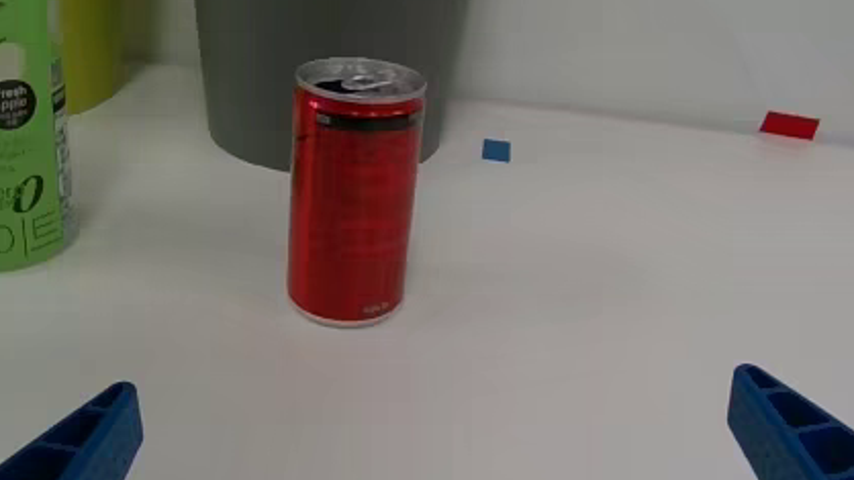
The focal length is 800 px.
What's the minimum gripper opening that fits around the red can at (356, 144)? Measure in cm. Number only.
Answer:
5.0
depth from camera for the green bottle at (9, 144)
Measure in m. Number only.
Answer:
0.331
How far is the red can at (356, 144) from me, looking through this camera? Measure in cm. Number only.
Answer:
31.0
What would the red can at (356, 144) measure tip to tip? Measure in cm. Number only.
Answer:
11.2
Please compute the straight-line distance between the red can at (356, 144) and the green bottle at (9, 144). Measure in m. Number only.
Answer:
0.148
